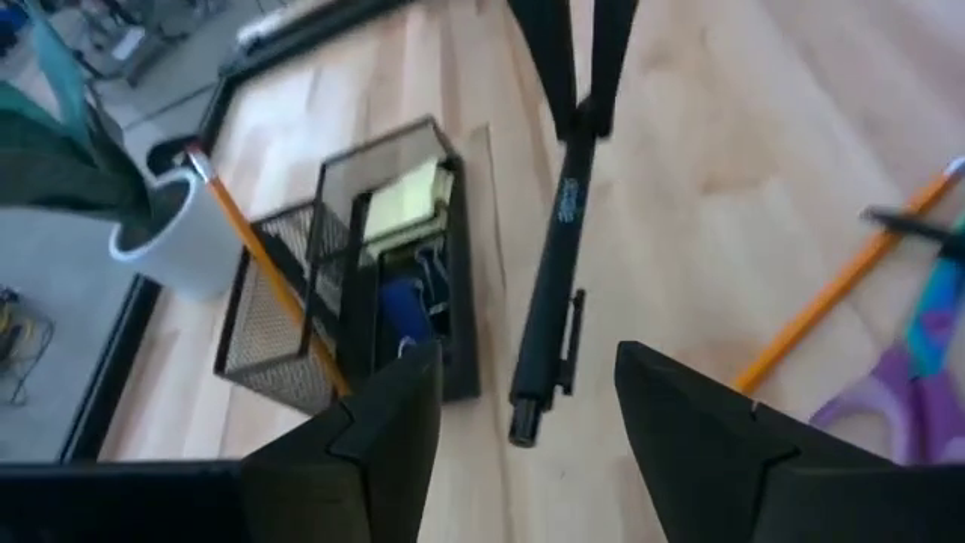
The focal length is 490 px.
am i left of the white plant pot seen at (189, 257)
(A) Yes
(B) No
B
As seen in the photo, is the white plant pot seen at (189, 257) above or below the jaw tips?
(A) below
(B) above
B
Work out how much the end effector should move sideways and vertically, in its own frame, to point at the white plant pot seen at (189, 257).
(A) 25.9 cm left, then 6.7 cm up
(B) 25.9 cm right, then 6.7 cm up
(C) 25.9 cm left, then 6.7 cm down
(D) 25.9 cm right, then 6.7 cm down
C
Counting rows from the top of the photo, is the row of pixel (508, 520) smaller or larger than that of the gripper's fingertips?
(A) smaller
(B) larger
B
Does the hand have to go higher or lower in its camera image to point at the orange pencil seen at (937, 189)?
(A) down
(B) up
B
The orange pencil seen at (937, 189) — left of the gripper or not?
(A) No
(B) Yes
A
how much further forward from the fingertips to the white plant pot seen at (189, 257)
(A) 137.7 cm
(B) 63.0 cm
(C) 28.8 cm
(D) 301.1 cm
C
